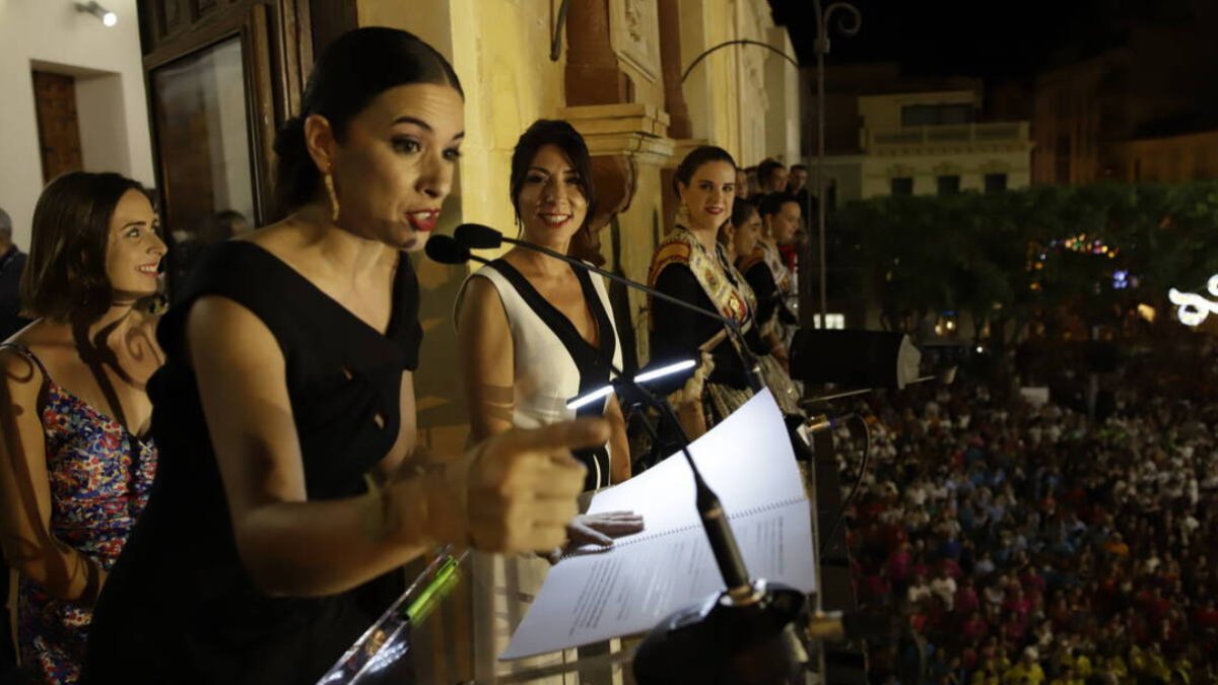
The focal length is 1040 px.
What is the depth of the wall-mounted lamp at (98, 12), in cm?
614.6
